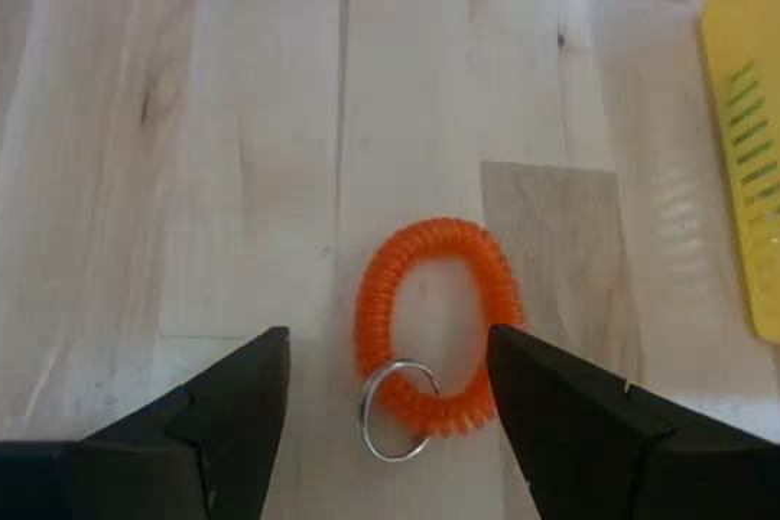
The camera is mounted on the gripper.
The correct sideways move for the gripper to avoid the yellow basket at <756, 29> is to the left.
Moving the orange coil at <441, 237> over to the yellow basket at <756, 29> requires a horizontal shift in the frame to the right.
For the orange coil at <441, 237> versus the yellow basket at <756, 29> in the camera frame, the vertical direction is down.
